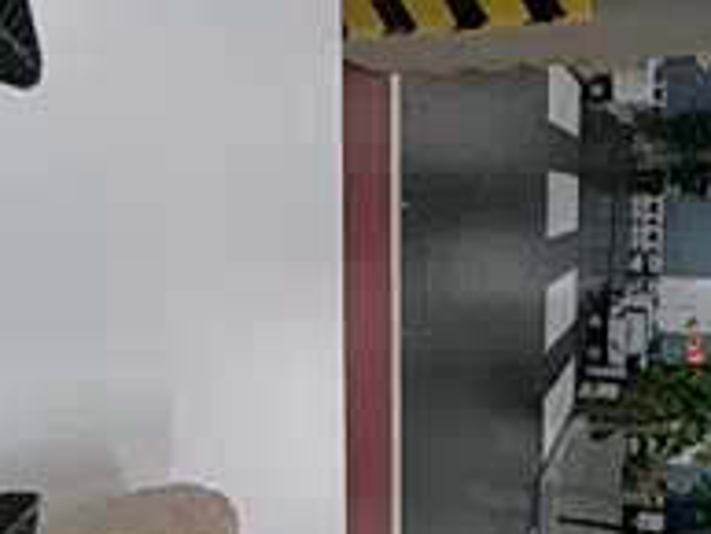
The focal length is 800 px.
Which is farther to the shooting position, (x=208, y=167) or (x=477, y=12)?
(x=477, y=12)

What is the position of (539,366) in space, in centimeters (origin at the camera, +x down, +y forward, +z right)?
(80.1, 638.6, 147.5)

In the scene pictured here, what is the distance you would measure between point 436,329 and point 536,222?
2.640 metres

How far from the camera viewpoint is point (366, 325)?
9.892ft

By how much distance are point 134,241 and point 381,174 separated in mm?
2736

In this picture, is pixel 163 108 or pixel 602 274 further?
pixel 602 274

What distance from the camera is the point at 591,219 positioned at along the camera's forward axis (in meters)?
9.455

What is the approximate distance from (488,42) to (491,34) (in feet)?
0.292

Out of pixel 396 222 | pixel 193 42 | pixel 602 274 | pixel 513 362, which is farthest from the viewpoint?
pixel 602 274

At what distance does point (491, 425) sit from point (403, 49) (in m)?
3.048

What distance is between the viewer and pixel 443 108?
3813mm

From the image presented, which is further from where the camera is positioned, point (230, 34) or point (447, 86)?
point (447, 86)

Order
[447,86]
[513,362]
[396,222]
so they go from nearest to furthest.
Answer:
[396,222] → [447,86] → [513,362]

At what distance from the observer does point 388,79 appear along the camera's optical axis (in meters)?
3.044

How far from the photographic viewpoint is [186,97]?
373 millimetres

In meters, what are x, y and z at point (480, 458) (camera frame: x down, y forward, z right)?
(1.120, 4.629, 0.729)

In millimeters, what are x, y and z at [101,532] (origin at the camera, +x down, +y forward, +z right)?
(99, 294, -95)

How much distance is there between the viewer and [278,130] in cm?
45.4

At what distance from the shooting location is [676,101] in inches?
499.54

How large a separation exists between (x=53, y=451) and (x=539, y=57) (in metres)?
2.395

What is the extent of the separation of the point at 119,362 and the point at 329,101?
245 millimetres

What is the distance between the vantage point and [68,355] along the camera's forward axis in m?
0.309

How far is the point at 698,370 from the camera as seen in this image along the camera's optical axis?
30.641 ft
